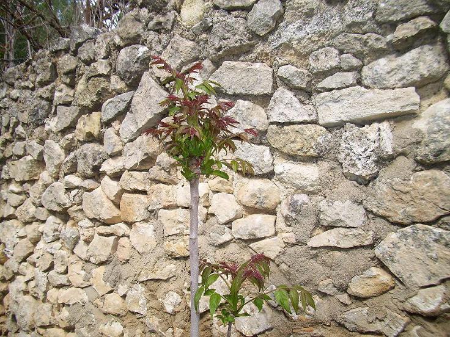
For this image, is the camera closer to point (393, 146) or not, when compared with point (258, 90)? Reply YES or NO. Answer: YES
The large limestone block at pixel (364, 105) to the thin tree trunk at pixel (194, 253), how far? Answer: about 0.81 m
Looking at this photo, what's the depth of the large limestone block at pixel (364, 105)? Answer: about 1.41 m
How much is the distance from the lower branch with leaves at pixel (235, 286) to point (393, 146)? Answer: about 0.73 m
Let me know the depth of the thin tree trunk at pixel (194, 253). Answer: about 1.35 m
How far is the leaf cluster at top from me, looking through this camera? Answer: about 1.26 m
